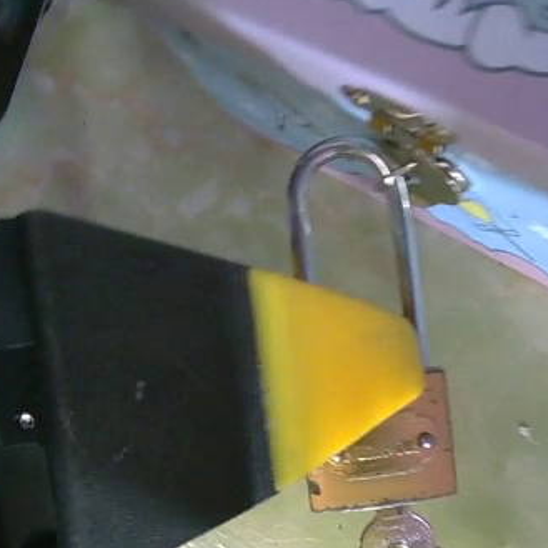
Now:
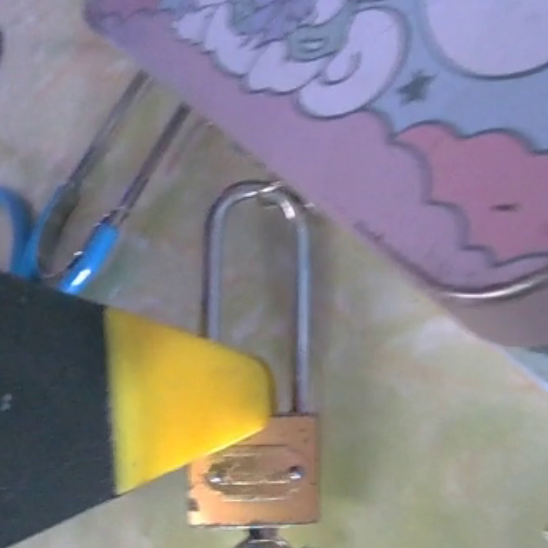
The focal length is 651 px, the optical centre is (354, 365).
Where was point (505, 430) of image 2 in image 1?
[487, 337]
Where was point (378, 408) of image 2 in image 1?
hidden
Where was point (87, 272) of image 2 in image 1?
out of view
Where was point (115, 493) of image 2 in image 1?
moved
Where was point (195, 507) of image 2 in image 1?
moved
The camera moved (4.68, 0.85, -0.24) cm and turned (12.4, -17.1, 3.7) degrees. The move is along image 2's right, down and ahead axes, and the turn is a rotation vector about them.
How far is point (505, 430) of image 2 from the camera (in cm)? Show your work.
In image 1: (487, 337)
Lens distortion: small
Corrected for the turn = (487, 337) rotated by (-12.4, 17.1, -3.7) degrees = (716, 468)
Parallax in x = 716 - 505 = 211 px
Pixels from centre = 716 - 354 = 362 px
Depth = (focal length * move right - pixels from centre * move ahead) / parallax = (651 * 4.68 - 362 * (-0.24)) / 211 = (3046.68 - (-86.88)) / 211 = 3133.56 / 211 = 14.9 cm
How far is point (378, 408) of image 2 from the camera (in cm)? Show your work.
In image 1: hidden, so can't triangulate
Depth by eye: about 17.0 cm
